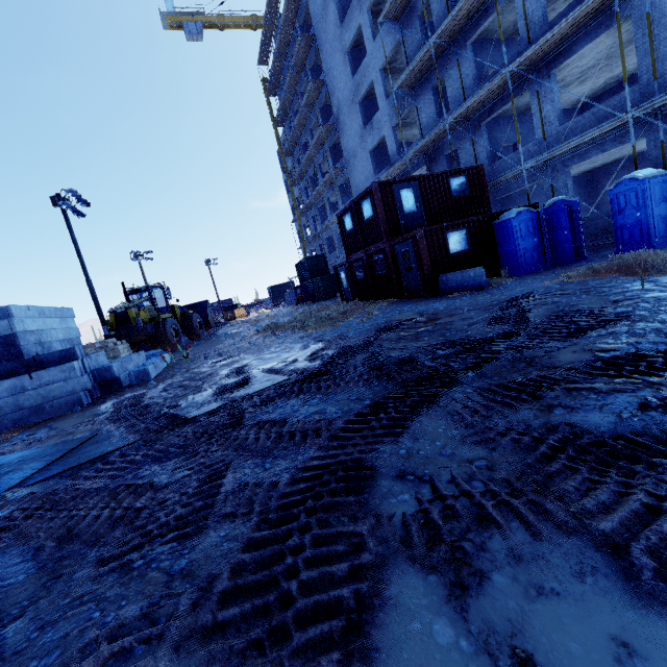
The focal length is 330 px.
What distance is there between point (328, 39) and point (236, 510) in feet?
127

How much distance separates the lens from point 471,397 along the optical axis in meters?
3.34

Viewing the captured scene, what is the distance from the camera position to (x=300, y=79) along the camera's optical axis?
121 feet

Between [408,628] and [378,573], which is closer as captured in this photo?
[408,628]

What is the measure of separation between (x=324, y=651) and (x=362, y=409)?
2368 millimetres

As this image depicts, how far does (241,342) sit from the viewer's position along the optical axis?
47.2ft

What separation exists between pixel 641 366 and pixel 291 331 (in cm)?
1128

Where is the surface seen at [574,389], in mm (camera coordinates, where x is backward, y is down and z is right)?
(-2926, 489, 2117)

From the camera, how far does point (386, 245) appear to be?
48.4 ft

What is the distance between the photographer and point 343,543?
1835 millimetres

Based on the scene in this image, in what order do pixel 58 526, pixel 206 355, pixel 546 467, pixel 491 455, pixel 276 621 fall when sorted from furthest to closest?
pixel 206 355
pixel 58 526
pixel 491 455
pixel 546 467
pixel 276 621

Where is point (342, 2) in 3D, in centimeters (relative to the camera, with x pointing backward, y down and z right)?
(-2769, -2747, 74)

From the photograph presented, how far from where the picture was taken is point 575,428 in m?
2.39

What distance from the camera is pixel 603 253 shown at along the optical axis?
41.0 feet

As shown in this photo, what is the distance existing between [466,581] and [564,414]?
1.74 m

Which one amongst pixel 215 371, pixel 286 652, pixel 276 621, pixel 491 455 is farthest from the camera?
pixel 215 371

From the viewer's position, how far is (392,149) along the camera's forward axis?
84.0 ft

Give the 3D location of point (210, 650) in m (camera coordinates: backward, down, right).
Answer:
(-1.41, 1.34, -0.52)

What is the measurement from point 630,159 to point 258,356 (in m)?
23.6

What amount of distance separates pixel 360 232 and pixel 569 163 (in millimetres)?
9460

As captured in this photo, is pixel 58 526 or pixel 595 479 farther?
pixel 58 526

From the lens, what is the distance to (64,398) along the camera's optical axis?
807 centimetres

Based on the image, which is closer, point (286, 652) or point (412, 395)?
point (286, 652)
